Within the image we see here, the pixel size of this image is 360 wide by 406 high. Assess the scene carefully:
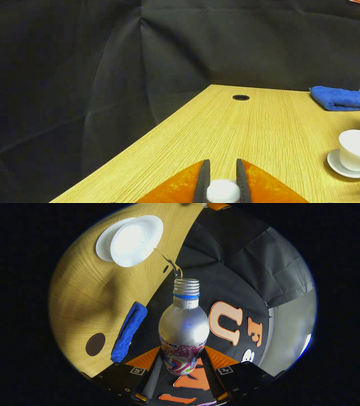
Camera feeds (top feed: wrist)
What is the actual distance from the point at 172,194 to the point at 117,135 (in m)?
0.627

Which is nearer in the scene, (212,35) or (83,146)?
(83,146)

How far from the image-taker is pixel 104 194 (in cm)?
19.6

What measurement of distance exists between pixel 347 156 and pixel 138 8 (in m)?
0.789

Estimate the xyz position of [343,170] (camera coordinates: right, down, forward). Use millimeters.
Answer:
(220, 121, 165)

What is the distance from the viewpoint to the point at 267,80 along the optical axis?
0.615 metres

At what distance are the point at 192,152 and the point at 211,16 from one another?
54.8 centimetres

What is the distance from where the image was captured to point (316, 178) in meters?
0.185

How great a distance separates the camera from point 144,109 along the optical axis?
789 mm

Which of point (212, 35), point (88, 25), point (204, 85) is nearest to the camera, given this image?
point (88, 25)

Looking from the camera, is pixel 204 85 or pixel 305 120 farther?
pixel 204 85

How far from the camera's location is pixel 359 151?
15.0cm

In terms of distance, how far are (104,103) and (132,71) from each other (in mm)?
182

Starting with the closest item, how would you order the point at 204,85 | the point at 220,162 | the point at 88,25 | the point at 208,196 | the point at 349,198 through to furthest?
the point at 208,196 < the point at 349,198 < the point at 220,162 < the point at 88,25 < the point at 204,85

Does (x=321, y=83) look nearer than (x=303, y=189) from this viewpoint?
No

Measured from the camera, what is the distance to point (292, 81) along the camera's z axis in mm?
573

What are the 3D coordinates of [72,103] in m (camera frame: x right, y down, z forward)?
(-0.333, 0.014, 0.497)

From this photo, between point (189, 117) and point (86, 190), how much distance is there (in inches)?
12.37

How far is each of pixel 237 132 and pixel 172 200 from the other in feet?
0.978

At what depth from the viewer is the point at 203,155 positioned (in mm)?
289

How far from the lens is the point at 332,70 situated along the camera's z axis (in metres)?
0.479

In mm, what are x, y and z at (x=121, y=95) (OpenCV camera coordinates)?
(-221, -23, 667)

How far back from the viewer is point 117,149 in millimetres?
673
